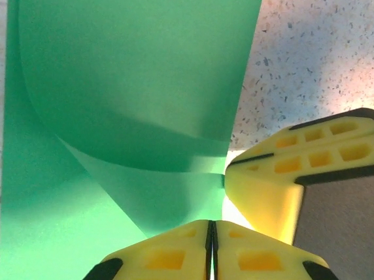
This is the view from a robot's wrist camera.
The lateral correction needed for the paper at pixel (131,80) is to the left.
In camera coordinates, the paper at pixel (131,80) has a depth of 10.4 cm.
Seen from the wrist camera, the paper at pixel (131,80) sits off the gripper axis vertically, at 4.7 cm up.
